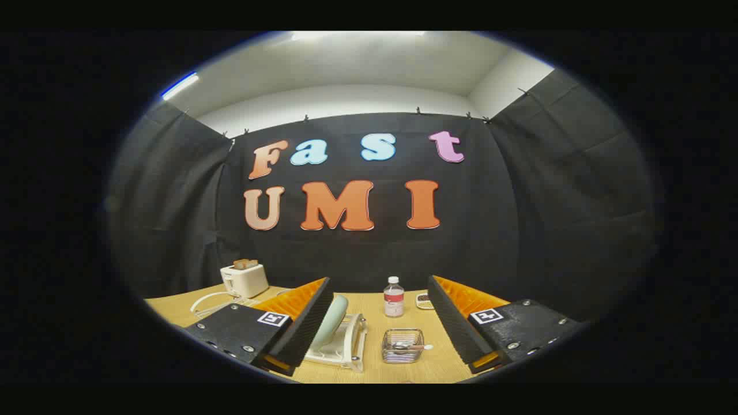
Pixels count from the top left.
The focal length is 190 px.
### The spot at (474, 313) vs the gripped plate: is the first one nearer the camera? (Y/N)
I don't see any gripped plate in this image.

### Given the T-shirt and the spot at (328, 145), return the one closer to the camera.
I don't see the T-shirt anywhere in the frame.

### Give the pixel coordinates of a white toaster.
(245, 279)

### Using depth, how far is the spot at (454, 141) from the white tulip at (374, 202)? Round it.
I can't tell, because I don't see any white tulip.

